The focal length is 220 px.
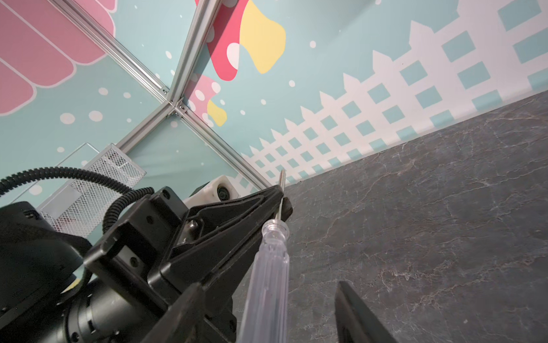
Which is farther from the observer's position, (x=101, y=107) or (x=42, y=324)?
(x=101, y=107)

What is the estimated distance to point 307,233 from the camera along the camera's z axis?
46.2 cm

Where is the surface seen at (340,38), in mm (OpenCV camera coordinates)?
(113, -212, 380)

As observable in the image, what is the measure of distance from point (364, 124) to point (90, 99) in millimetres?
688

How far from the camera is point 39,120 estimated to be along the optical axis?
1.654 ft

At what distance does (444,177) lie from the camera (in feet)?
1.009

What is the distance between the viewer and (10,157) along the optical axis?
1.514 ft

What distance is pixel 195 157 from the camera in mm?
696

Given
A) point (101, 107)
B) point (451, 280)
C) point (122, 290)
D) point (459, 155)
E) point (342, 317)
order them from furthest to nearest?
point (101, 107)
point (459, 155)
point (451, 280)
point (122, 290)
point (342, 317)

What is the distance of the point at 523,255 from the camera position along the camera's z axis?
203mm

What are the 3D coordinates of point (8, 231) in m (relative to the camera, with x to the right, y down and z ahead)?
(-0.161, 0.034, 0.131)

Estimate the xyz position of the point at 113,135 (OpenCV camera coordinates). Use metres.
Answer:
(-0.430, -0.090, 0.582)

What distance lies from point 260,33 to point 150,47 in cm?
34.3

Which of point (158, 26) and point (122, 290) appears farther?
point (158, 26)

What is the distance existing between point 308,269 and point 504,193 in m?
0.281

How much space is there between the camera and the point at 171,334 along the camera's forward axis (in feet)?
0.209

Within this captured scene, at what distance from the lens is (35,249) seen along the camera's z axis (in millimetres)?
139

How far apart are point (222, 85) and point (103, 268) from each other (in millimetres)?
531

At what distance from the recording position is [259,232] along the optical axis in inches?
5.52

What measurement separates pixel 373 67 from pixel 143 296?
1.420ft

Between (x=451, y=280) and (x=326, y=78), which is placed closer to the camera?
(x=451, y=280)

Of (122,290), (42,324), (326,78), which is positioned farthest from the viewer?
(326,78)

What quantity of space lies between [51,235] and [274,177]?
24.62 inches
